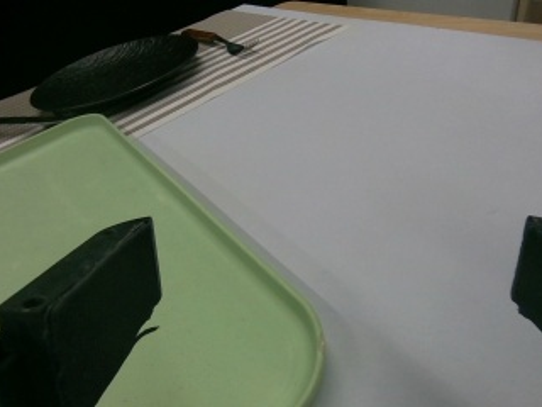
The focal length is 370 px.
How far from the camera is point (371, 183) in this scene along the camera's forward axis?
23.2 cm

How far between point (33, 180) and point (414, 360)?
33.7 cm

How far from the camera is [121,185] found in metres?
0.294

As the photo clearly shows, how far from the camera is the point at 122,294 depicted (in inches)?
3.12

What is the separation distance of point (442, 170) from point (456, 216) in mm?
41

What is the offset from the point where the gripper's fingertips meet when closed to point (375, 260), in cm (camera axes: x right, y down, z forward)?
(3.6, 2.3, 7.6)

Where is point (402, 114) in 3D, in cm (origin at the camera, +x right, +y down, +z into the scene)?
(10.4, -7.0, 28.3)

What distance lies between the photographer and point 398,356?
0.489 feet

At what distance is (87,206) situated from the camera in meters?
0.284

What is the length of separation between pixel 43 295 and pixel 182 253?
0.158m

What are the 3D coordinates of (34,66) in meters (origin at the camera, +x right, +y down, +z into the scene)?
(-0.370, -0.215, 0.608)

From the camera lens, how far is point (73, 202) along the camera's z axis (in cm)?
29.3

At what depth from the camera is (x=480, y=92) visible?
0.281m

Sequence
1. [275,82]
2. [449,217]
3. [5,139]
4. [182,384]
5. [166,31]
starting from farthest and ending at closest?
[166,31] → [5,139] → [275,82] → [449,217] → [182,384]

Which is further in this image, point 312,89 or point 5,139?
point 5,139

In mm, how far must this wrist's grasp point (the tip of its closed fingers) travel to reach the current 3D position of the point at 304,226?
107

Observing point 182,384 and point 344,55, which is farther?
point 344,55

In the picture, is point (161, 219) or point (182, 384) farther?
point (161, 219)

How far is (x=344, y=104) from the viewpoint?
12.45 inches

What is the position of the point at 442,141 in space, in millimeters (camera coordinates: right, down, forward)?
(119, -43, 246)

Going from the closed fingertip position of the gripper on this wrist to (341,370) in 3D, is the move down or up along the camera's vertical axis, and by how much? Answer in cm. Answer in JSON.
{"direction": "down", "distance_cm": 6.3}

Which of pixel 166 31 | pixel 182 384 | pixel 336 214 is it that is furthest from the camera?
pixel 166 31

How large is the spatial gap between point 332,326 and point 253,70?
1.096 ft

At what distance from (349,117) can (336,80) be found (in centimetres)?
7.6

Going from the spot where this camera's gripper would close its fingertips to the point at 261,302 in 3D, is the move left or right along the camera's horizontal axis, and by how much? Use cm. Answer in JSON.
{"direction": "left", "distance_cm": 2.2}

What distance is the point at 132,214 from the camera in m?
0.262
